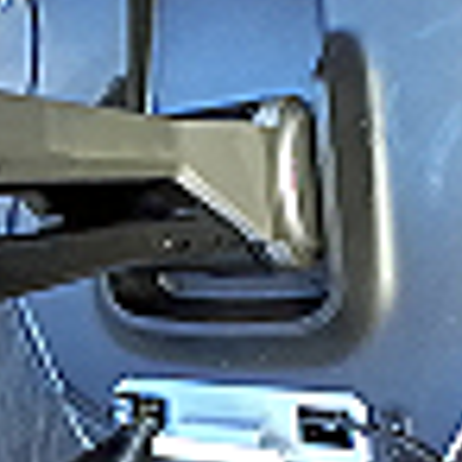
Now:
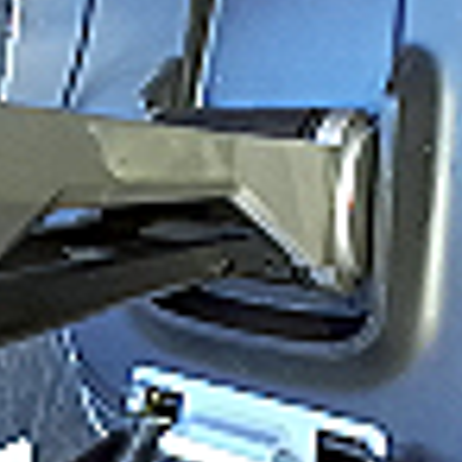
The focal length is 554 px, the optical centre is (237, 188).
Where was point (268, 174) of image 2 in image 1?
[209, 153]
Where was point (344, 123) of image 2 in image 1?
[280, 105]
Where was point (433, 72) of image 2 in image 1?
[357, 52]
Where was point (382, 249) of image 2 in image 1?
[332, 221]
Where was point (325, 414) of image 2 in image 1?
[303, 391]
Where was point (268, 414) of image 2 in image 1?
[250, 401]
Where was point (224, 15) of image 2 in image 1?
[162, 32]
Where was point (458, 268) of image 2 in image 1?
[406, 230]
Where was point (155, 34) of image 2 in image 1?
[99, 58]
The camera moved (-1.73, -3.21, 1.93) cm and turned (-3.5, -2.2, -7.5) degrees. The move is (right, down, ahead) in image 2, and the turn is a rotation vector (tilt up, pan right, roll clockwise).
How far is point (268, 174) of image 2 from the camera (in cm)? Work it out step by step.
Same point in image 1: (209, 153)
Lens distortion: small
Without the rotation = (209, 153) rotated by (3.5, 2.2, 7.5) degrees = (237, 117)
Parallax in y = 117 - 174 = -57 px
Pixels from centre = 117 - 188 = -71 px
Depth = (focal length * move down - pixels from centre * move ahead) / parallax = (554 * (-3.21) - (-71) * 1.93) / (-57) = (-1778.34 - (-137.03)) / (-57) = -1641.31 / (-57) = 28.8 cm
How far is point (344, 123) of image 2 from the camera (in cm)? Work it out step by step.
Same point in image 1: (280, 105)
Lens distortion: small
Without the rotation = (280, 105) rotated by (3.5, 2.2, 7.5) degrees = (315, 78)
Parallax in y = 78 - 123 = -45 px
Pixels from centre = 78 - 188 = -110 px
Depth = (focal length * move down - pixels from centre * move ahead) / parallax = (554 * (-3.21) - (-110) * 1.93) / (-45) = (-1778.34 - (-212.3)) / (-45) = -1566.04 / (-45) = 34.8 cm
